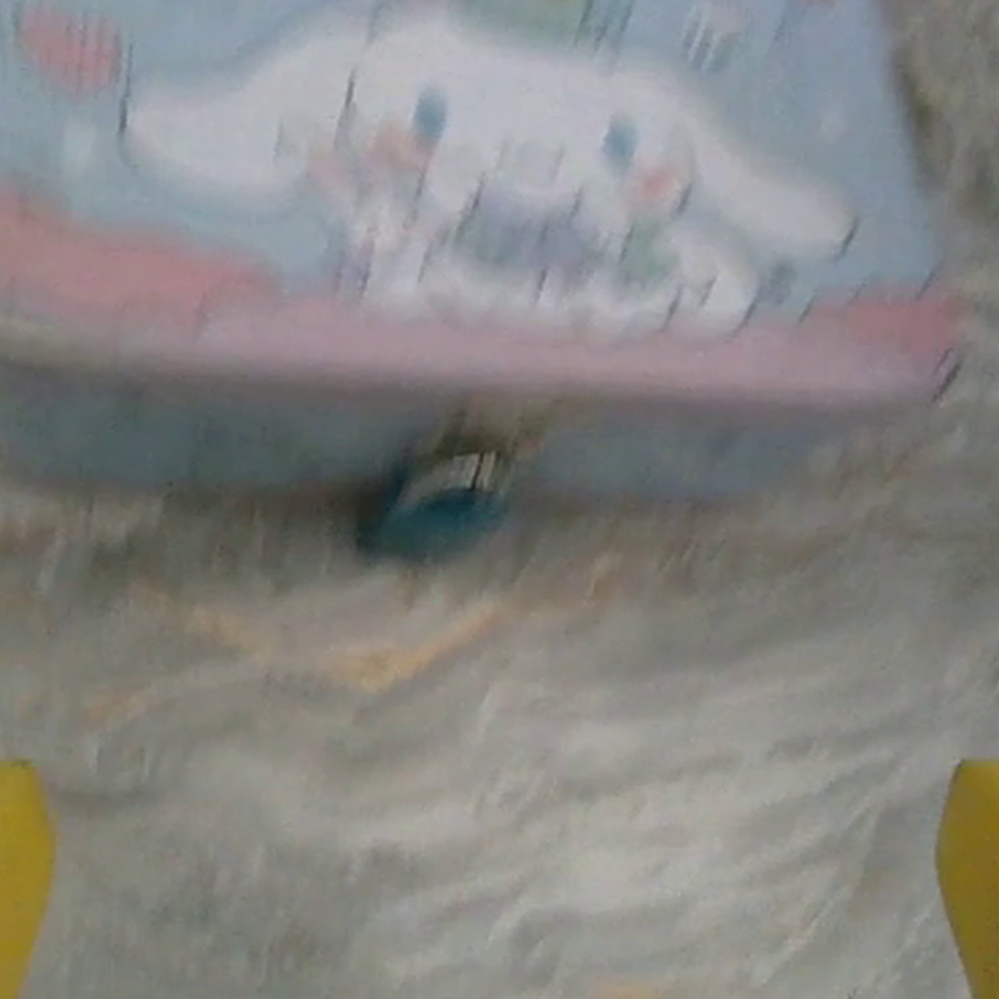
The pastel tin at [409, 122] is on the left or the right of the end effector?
Confirmed: left.
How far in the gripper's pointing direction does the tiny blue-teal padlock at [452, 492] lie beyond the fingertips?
I'd say 10.2 cm.
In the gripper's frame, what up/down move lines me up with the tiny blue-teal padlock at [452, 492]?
Go 2.4 cm down.
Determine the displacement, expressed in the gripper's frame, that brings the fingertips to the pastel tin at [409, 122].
Shift 1.4 cm left, 4.1 cm up and 10.8 cm forward.
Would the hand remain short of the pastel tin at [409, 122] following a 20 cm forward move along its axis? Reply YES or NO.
NO
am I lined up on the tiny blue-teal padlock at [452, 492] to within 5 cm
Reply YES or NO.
YES
